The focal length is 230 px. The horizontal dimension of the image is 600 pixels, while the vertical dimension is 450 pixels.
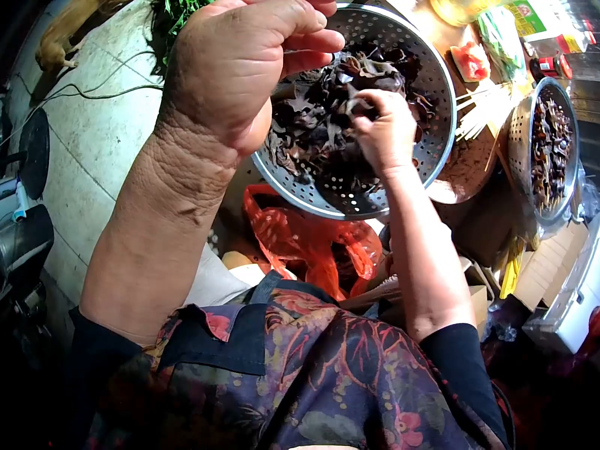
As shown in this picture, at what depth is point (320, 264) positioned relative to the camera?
1.648 feet

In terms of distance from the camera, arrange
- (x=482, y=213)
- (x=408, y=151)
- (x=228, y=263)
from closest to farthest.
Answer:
(x=408, y=151), (x=228, y=263), (x=482, y=213)

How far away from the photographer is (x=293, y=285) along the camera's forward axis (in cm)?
43.6

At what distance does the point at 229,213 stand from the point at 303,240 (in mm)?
233

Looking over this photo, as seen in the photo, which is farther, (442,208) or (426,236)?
(442,208)

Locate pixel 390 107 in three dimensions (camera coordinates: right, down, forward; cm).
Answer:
(11.3, -14.9, 25.0)

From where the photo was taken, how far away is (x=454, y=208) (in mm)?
692

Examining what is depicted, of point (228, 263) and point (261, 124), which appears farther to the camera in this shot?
point (228, 263)

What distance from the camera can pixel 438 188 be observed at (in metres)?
0.55

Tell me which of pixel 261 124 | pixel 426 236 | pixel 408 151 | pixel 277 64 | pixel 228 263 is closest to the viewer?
pixel 277 64

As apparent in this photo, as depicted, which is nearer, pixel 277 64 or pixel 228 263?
pixel 277 64

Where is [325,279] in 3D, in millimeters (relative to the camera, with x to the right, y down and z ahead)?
(58, 124, 515)

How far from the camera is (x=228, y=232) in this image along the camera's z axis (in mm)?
612

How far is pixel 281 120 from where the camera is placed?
33.5 cm

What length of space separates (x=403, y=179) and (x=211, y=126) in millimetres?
246

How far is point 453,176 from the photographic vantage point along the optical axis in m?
0.58

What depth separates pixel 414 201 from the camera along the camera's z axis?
0.26 metres

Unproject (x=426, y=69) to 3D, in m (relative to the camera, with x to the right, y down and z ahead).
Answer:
(0.208, -0.260, 0.279)

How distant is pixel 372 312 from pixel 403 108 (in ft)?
0.94

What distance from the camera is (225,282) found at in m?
0.34

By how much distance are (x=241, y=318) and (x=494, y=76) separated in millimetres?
652

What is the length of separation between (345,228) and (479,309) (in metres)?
0.52

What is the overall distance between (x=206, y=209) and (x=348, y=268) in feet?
1.76
